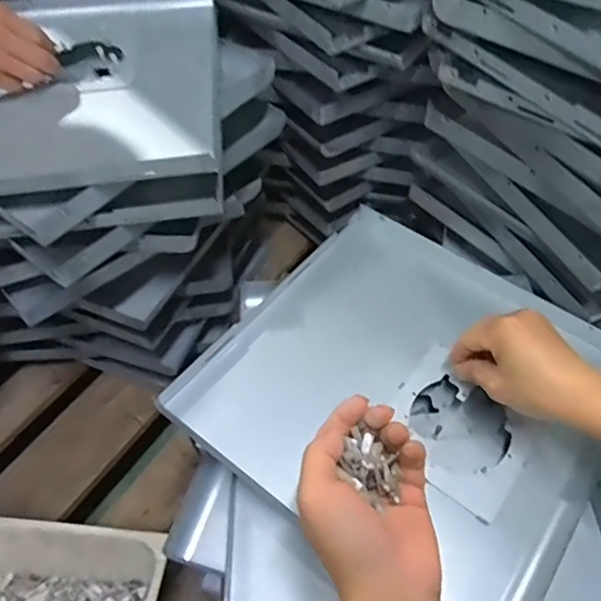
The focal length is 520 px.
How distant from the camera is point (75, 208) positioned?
521 mm

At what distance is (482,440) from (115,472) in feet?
1.539

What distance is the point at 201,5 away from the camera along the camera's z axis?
0.683 metres

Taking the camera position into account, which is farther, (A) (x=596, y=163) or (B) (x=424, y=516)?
(A) (x=596, y=163)

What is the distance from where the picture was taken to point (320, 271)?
23.24 inches

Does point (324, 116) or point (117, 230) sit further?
point (324, 116)

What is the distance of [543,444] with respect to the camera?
469 millimetres

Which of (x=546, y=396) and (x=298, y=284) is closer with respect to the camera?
(x=546, y=396)

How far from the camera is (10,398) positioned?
0.794 metres

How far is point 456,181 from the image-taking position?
2.114ft

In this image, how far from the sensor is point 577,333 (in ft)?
1.712

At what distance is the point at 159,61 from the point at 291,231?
372mm

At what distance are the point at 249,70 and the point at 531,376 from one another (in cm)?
48.9

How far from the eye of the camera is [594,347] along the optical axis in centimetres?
51.8

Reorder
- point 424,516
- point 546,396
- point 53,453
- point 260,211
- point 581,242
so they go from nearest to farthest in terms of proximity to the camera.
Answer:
point 424,516 → point 546,396 → point 581,242 → point 53,453 → point 260,211

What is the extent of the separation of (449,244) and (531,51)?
284mm

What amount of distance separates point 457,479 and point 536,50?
397 millimetres

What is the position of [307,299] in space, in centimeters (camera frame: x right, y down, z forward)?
(0.8, -0.1, 58.2)

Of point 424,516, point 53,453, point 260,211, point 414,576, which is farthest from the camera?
point 260,211

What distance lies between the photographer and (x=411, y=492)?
0.345 metres

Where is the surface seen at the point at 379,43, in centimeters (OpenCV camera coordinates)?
(9.5, -30.5, 62.4)

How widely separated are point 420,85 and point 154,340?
48.5cm

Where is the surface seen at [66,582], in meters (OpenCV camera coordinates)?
(-0.273, 0.331, 0.617)
